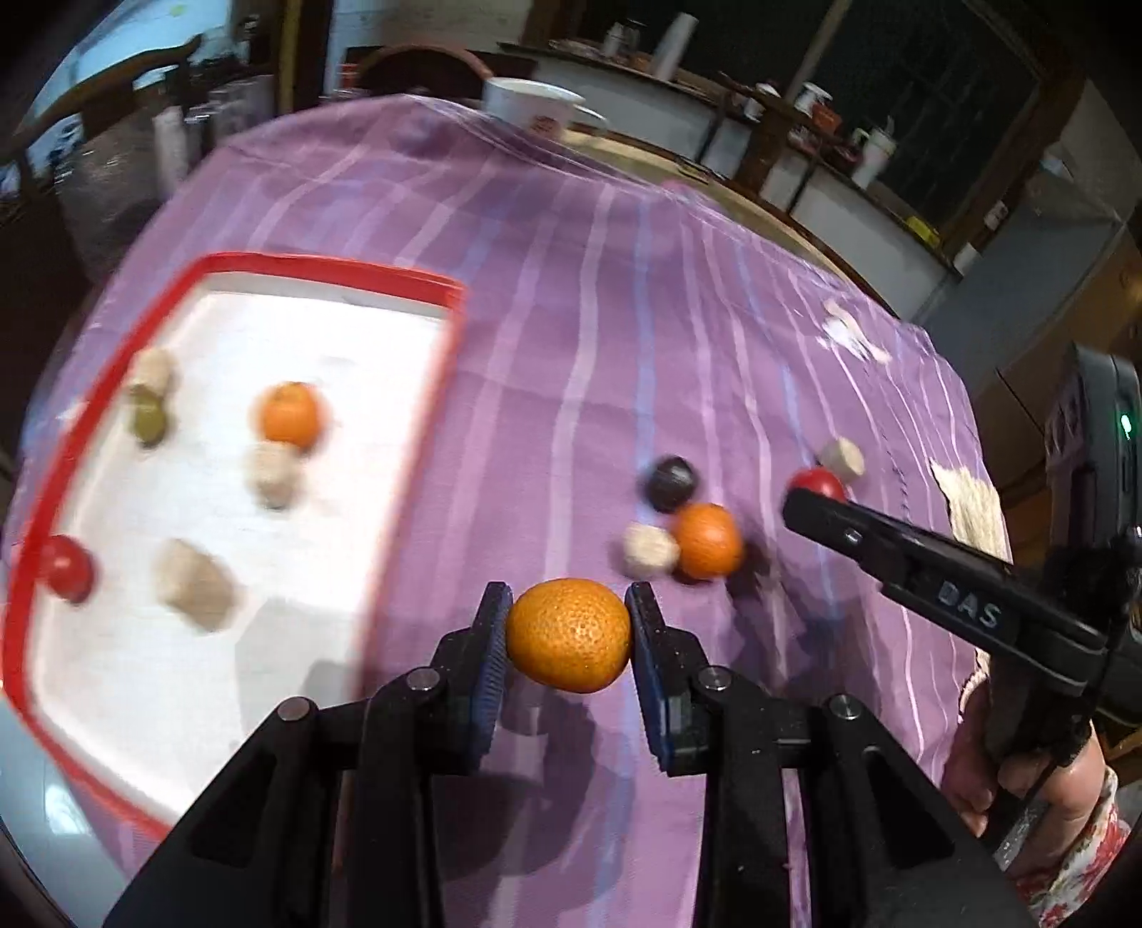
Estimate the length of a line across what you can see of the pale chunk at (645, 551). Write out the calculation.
Real span ≈ 2.6 cm
Edge pixels: (622, 551), (679, 551)
Apparent span = 679 − 622 = 57 px
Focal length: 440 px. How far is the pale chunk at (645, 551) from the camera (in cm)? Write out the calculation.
Distance from the camera = focal length × real span / apparent span = 440 × 2.6 / 57 = 20.1 cm
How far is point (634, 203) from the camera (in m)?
0.40
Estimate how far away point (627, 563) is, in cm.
19.1
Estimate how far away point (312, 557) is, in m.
0.16
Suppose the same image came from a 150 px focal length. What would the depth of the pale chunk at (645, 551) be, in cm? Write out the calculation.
Distance from the camera = focal length × real span / apparent span = 150 × 2.6 / 57 = 6.8 cm
